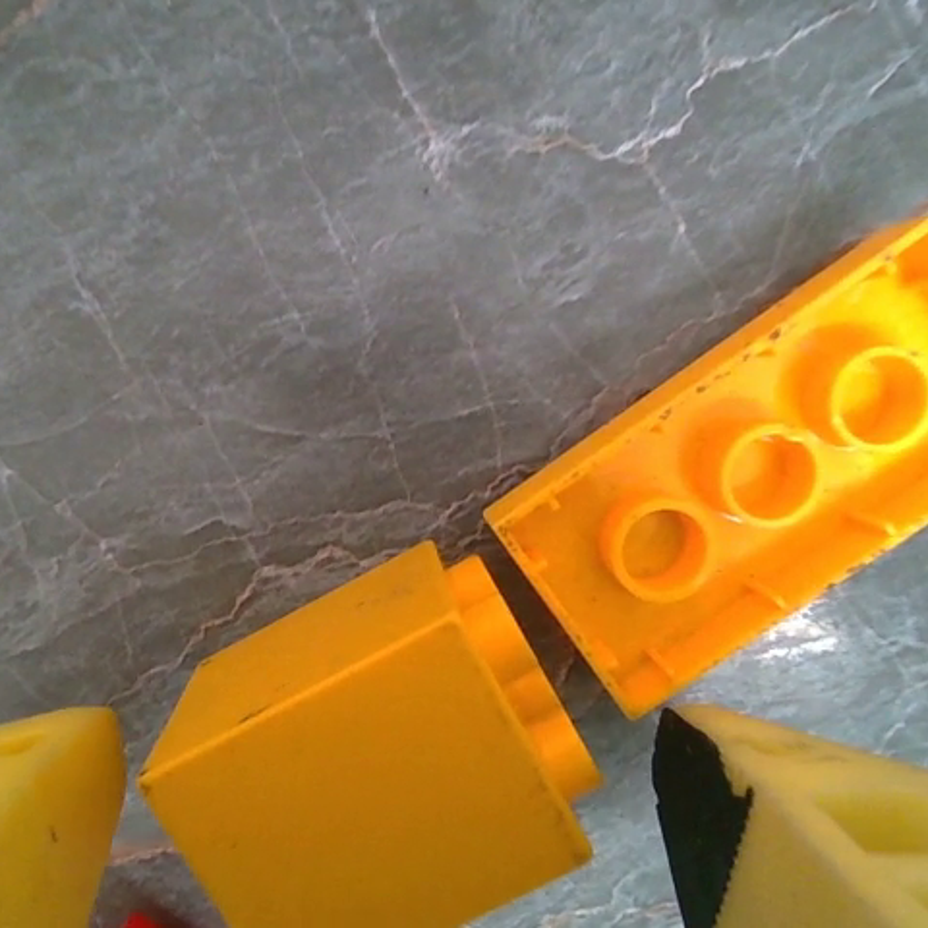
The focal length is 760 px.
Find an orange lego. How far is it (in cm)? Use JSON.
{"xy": [832, 426], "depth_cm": 9.2}
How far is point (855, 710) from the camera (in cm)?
11.0
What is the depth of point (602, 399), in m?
0.104
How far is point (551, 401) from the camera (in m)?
0.104
